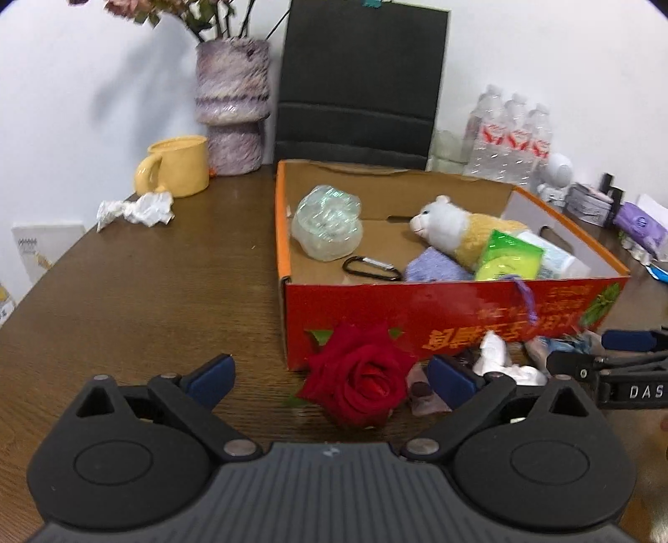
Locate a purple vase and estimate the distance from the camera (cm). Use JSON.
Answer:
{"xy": [231, 109], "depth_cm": 41.9}

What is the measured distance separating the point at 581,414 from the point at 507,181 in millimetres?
631

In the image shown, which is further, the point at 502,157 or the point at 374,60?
the point at 502,157

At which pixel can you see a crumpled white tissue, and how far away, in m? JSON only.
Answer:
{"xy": [501, 359], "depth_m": 0.178}

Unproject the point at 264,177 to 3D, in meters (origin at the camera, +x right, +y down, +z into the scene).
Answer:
(-0.113, -0.173, 0.498)

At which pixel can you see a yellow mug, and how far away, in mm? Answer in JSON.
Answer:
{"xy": [177, 167], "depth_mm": 384}

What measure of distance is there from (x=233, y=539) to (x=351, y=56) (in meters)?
0.522

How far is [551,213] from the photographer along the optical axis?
0.317 metres

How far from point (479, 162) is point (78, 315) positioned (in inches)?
26.36

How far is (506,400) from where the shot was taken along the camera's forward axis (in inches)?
3.07

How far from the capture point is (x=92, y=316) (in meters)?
0.205

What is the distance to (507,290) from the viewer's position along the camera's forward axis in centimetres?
17.1

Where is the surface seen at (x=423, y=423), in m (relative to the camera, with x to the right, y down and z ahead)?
(0.054, 0.085, 0.165)

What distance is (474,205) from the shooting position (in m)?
0.391

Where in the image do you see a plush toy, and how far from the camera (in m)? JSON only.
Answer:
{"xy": [450, 227], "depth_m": 0.298}

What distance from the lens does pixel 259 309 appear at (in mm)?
236

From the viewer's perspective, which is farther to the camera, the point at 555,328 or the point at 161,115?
the point at 161,115

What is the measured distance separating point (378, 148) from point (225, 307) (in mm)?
368

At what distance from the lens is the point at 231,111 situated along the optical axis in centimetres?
42.1

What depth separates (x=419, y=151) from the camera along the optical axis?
1.541ft

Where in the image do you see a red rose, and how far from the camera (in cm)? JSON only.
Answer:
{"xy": [361, 378], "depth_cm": 14.2}

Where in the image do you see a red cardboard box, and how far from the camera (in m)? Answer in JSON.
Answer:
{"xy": [459, 317], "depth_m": 0.179}
